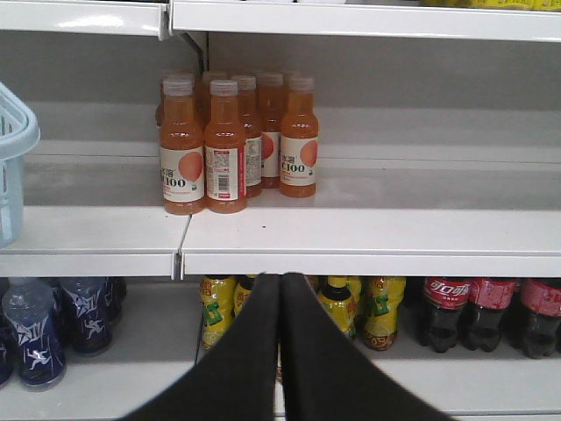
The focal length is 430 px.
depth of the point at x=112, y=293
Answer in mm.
Approx. 845 mm

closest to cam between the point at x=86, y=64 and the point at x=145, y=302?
The point at x=86, y=64

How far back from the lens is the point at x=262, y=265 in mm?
Approx. 580 mm

